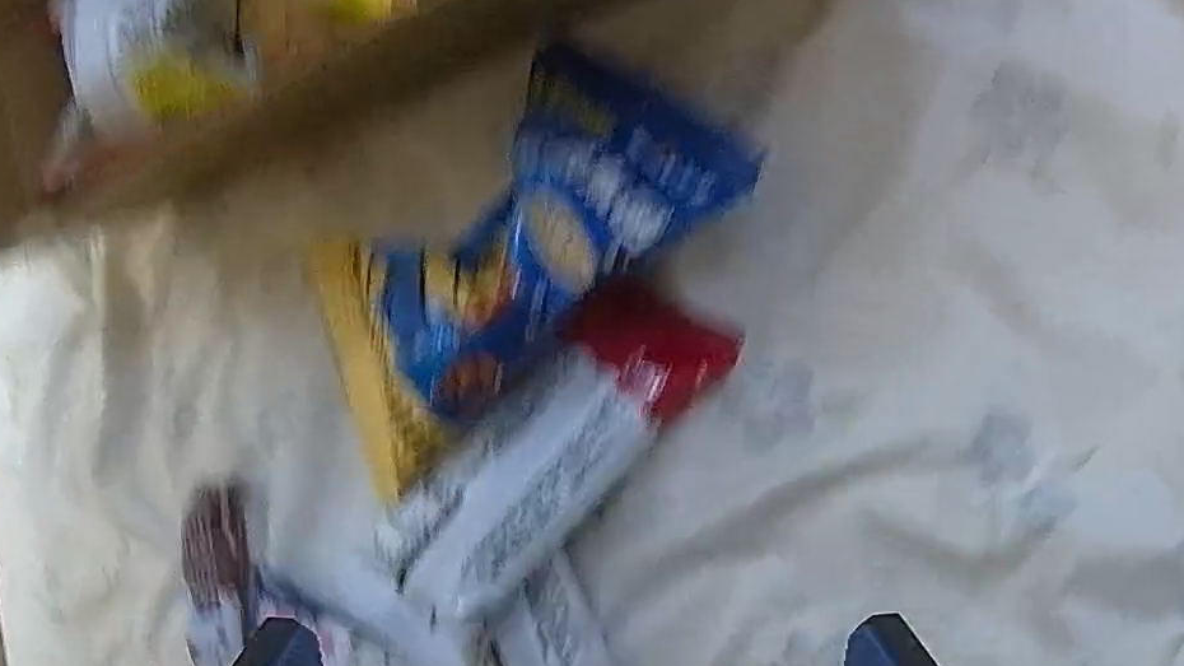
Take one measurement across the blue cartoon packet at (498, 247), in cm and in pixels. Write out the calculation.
Real span ≈ 10.4 cm
Opposite edges: (344, 382), (674, 96)
Apparent span = √((674 − 344)² + (382 − 96)²) = 437 px
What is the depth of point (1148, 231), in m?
0.135
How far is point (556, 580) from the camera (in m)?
0.176
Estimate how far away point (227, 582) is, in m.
0.228
